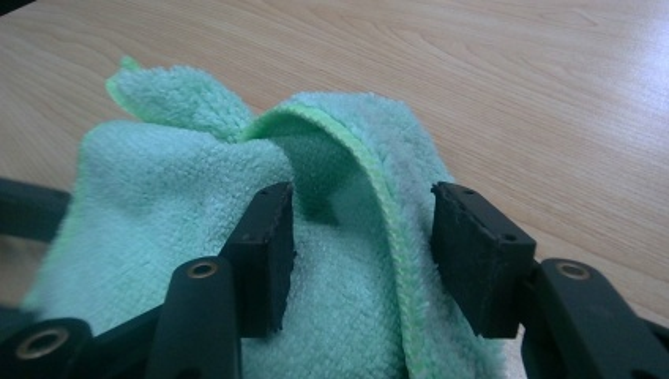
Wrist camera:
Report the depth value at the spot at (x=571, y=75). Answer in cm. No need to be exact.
17
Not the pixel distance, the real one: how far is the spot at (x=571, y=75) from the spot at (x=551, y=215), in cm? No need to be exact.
9
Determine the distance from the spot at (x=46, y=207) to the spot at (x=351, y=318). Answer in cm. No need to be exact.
14
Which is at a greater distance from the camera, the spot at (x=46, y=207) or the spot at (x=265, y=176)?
spot at (x=46, y=207)
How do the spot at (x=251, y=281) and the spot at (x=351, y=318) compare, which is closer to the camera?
spot at (x=251, y=281)
